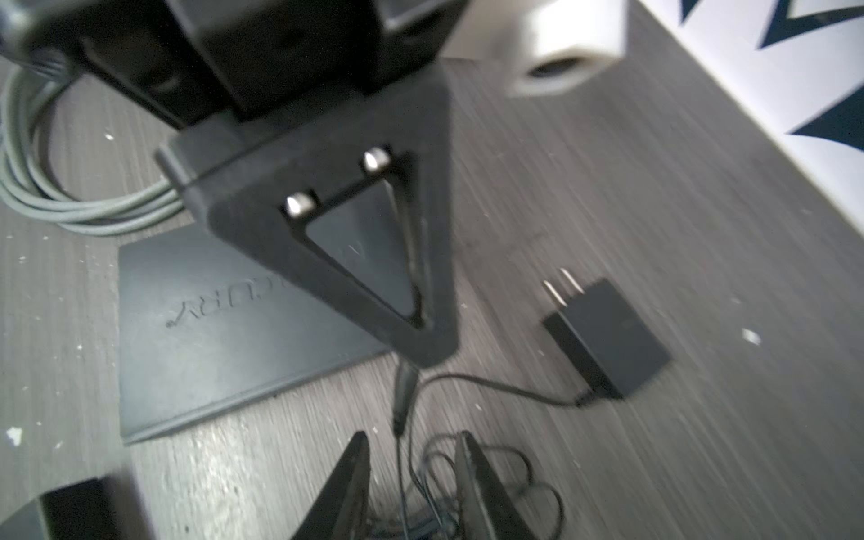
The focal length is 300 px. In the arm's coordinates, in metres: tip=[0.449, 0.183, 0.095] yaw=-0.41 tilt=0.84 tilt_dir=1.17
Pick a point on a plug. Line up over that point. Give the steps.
Plug: at (601, 334)
Going straight down, the gripper lands at: (411, 424)
Offset right in the picture ≈ 0.097 m
Offset up in the picture ≈ 0.040 m
Picture right, in the arm's axes = (cos(yaw), sin(yaw)) = (cos(-0.41), sin(-0.41)) = (0.917, -0.399)
Picture up, in the arm's axes = (-sin(yaw), cos(yaw)) = (0.399, 0.917)
Move = offset right × picture right + offset up × picture up = 0.097 × (0.917, -0.399) + 0.040 × (0.399, 0.917) = (0.105, -0.002) m
New position = tip + move = (0.449, 0.183) + (0.105, -0.002) = (0.554, 0.181) m
Length of the move = √(0.105² + (-0.002)²) = 0.105 m
Lined up to begin with (within 0.02 m)? 0.105 ≥ 0.02, so no
